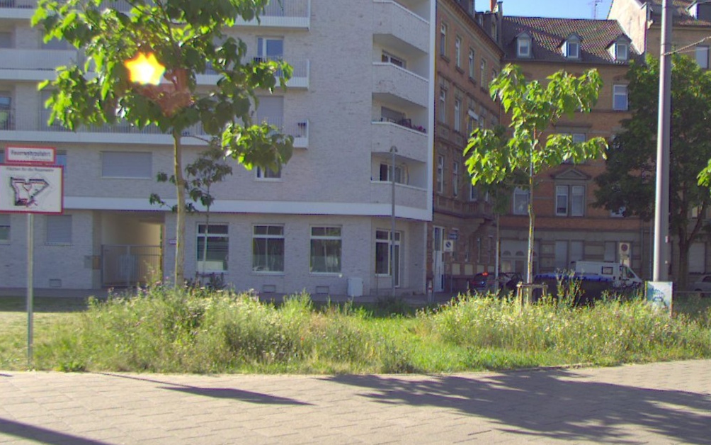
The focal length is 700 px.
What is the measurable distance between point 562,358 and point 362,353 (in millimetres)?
3034

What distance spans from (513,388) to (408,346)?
346 centimetres

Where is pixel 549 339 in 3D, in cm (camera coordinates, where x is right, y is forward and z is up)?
(317, 1116, -182)

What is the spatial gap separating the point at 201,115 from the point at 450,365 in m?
4.67

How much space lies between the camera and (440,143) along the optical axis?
3876 cm

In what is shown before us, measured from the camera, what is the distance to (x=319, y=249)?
3870cm

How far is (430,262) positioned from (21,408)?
105 ft

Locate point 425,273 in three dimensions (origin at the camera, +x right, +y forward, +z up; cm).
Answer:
(378, 3699, -260)

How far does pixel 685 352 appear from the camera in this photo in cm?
1144

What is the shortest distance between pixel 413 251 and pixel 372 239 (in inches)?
147

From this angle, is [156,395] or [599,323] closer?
[156,395]

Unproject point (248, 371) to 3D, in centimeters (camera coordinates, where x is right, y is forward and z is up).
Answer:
(-130, 857, -175)

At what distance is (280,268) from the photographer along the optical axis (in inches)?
1377

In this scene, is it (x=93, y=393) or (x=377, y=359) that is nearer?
(x=93, y=393)

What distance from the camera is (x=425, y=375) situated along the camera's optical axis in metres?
8.64

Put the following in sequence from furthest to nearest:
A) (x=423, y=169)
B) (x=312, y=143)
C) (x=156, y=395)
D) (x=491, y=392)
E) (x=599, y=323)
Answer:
(x=423, y=169), (x=312, y=143), (x=599, y=323), (x=491, y=392), (x=156, y=395)

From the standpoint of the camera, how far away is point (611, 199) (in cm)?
3234

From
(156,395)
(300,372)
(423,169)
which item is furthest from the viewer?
(423,169)

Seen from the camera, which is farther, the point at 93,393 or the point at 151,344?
the point at 151,344

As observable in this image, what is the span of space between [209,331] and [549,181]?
42631 millimetres

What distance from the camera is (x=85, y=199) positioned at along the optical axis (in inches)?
1366

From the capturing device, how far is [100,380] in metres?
7.68

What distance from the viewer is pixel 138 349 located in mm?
9233
